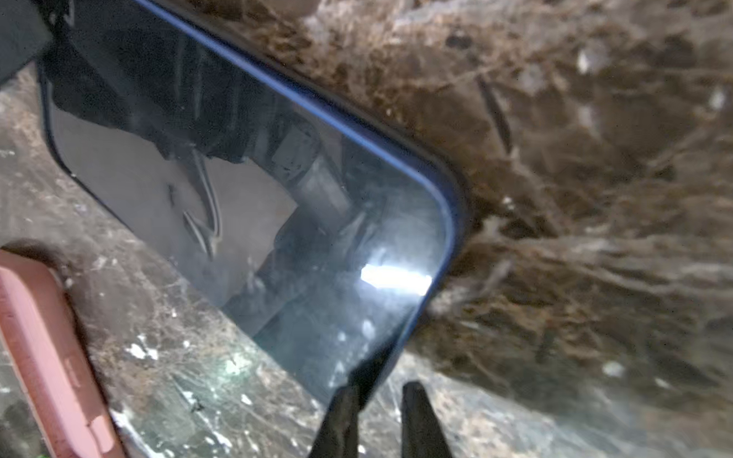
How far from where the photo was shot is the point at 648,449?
0.086 m

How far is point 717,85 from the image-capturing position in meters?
0.058

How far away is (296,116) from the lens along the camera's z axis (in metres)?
0.079

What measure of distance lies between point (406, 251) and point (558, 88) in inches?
1.68

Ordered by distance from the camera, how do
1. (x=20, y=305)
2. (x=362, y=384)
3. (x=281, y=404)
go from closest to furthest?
(x=362, y=384)
(x=281, y=404)
(x=20, y=305)

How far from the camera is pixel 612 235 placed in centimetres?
7.3

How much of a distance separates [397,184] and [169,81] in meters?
0.066

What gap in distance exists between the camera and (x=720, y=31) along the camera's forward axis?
2.16 inches

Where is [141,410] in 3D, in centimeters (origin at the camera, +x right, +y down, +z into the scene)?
(-11.5, 8.6, 20.4)

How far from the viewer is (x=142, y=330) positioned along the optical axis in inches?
6.90

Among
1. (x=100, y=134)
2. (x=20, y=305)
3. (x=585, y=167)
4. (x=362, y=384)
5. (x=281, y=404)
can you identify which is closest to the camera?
(x=585, y=167)

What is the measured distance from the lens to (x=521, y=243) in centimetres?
8.2

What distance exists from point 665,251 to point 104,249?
0.649 feet

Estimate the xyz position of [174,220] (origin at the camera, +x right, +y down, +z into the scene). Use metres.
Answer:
(-0.058, -0.003, 0.116)

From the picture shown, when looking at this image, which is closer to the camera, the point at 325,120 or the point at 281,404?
the point at 325,120

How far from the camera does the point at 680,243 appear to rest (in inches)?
2.69

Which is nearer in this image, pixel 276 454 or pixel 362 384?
pixel 362 384

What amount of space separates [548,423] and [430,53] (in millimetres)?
89

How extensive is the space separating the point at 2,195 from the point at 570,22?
26.1cm

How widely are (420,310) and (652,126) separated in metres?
0.056

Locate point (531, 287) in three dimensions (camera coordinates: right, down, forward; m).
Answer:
(0.038, 0.012, 0.085)

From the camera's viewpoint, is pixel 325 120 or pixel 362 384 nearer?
pixel 325 120

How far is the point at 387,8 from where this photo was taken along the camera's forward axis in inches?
3.05
